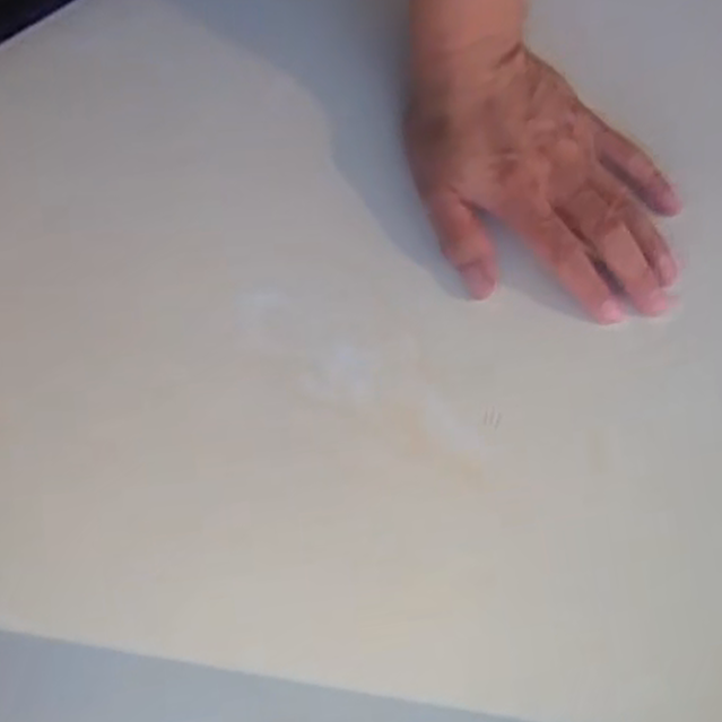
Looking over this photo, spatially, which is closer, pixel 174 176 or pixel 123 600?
pixel 123 600

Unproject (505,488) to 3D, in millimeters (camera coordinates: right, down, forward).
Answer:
(78, 69, 473)

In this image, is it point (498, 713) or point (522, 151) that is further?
point (522, 151)

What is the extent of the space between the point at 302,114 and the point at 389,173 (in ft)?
0.196

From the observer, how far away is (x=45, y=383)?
49.5 cm

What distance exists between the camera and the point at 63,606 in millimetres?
460

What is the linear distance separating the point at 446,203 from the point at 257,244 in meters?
0.108

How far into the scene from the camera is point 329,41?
532 millimetres

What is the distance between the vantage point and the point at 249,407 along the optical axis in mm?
494

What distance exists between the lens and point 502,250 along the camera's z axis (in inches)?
19.22

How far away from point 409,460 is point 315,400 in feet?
0.199

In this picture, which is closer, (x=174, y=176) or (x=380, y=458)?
(x=380, y=458)

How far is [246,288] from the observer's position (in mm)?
513

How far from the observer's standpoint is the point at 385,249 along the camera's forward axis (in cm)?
50.5

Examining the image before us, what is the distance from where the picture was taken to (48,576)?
464 millimetres

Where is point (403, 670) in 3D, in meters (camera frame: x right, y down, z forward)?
(0.022, 0.159, 0.447)

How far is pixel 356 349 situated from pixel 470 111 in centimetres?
13.6

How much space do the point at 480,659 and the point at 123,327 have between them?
0.261 metres

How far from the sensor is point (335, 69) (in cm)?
52.8

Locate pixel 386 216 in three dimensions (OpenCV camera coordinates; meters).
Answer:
(0.016, -0.077, 0.509)

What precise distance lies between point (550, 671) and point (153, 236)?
1.043 ft
